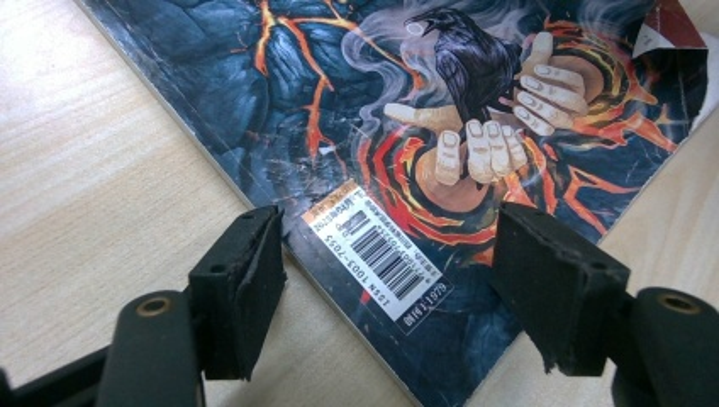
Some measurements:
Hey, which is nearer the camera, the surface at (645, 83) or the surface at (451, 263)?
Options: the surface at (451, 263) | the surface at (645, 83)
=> the surface at (451, 263)
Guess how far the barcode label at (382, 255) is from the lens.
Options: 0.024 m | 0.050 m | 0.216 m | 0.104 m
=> 0.104 m
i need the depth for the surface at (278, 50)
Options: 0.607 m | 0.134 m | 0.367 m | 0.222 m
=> 0.134 m
